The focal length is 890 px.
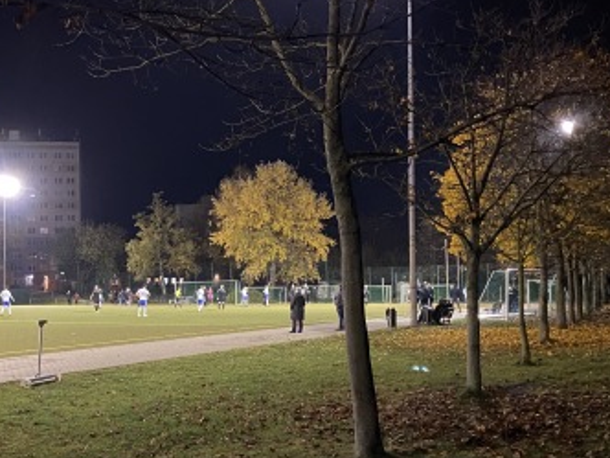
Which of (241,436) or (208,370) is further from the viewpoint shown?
(208,370)

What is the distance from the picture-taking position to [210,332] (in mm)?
34082

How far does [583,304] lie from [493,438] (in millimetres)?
32477

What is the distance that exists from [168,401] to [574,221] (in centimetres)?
1148

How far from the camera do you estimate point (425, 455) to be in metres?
9.03

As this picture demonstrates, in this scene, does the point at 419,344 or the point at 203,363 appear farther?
the point at 419,344

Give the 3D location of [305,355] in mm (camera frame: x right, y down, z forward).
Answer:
(18, 3109, 21813)

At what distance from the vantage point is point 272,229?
7942cm

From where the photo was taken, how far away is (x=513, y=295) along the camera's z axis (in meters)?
51.9

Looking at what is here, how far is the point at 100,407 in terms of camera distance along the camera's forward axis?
13.5 m

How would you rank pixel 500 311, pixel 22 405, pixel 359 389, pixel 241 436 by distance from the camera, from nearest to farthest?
pixel 359 389, pixel 241 436, pixel 22 405, pixel 500 311

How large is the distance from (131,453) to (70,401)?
182 inches

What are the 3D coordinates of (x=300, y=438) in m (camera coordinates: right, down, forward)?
(-0.05, 2.47, 10.44)

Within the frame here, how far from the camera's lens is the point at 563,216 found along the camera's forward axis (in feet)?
71.3

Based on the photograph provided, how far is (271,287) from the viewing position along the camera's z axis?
245 feet

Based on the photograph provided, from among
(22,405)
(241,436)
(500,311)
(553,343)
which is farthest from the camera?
(500,311)

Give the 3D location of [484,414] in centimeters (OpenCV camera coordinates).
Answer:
(226, 236, 1150)

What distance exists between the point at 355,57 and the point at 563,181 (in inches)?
419

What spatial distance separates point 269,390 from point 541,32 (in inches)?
301

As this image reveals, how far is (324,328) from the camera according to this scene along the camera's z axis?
35.5 metres

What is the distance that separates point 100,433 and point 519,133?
8.80 m

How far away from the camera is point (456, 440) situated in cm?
976
